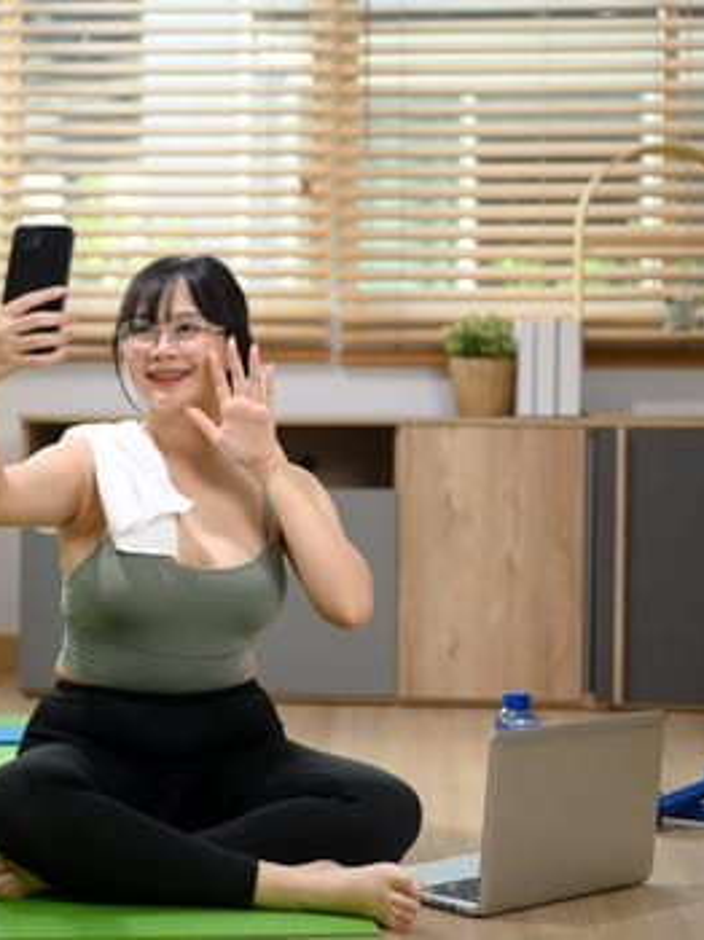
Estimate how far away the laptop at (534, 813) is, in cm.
264.8
